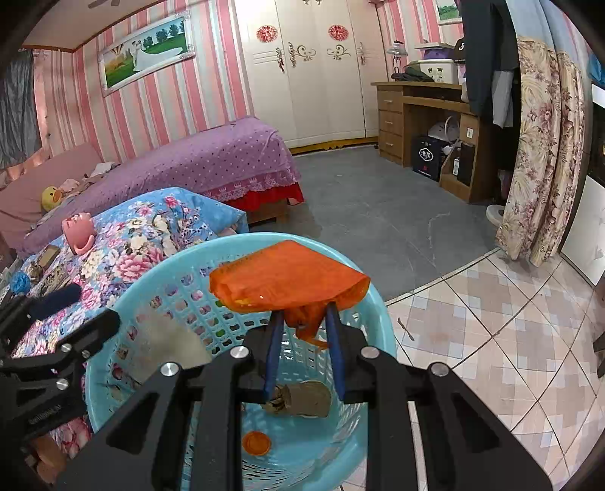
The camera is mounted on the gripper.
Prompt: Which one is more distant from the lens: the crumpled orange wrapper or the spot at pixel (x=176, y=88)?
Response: The spot at pixel (x=176, y=88)

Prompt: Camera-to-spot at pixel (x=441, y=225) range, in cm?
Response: 103.7 centimeters

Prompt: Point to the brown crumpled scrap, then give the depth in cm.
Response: (x=302, y=404), 26.7 centimeters

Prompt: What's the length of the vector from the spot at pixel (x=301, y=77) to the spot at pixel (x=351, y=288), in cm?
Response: 247.9 centimeters

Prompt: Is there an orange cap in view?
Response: Yes

